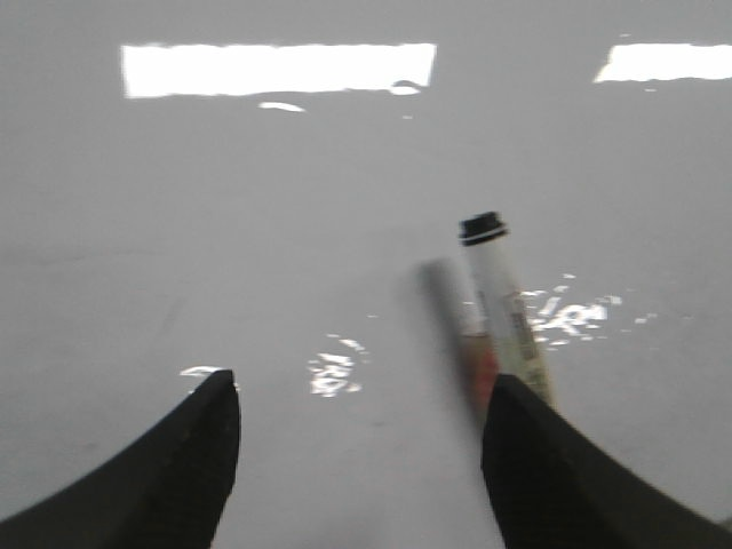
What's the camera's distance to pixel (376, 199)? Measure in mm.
209
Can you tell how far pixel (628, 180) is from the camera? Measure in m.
0.259
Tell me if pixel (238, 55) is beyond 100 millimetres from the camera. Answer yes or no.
Yes
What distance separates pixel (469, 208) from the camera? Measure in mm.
224
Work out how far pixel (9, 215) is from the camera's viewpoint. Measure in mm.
164
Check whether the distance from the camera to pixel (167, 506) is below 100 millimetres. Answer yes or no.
Yes
